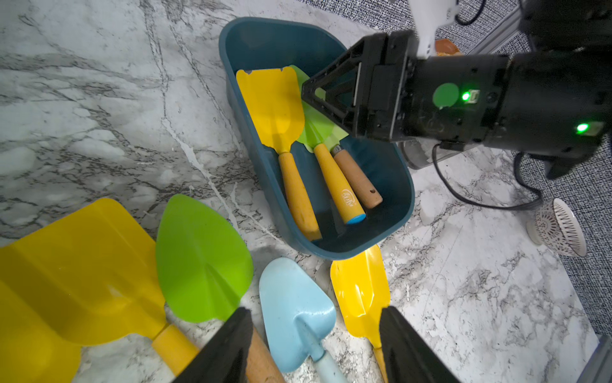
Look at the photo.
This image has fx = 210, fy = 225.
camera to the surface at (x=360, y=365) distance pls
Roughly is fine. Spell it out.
Nine inches.
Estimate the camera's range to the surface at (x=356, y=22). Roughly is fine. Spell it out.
Sixteen inches.
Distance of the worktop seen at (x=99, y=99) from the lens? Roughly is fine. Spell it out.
Eight inches.
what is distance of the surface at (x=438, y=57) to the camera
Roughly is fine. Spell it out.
Six inches.
